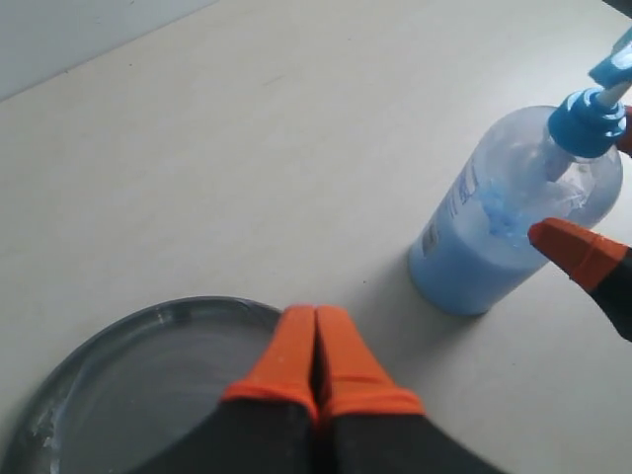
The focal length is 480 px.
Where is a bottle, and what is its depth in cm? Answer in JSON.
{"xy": [547, 162], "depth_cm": 27.8}
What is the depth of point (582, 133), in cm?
26.2
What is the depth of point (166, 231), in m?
0.437
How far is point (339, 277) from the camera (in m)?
0.430
